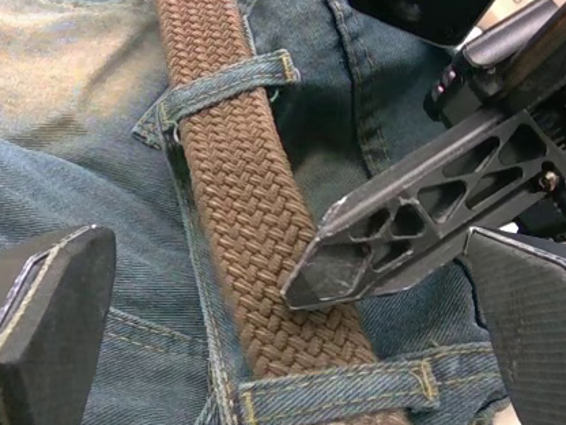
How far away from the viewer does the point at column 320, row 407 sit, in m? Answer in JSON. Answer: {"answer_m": 0.135}
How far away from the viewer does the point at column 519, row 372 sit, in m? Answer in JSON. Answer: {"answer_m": 0.086}
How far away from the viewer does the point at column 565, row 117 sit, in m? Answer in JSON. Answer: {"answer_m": 0.148}
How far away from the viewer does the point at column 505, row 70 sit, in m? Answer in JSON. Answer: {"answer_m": 0.142}
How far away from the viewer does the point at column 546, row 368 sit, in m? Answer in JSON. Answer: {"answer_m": 0.079}
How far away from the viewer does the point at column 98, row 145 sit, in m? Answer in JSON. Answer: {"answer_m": 0.200}
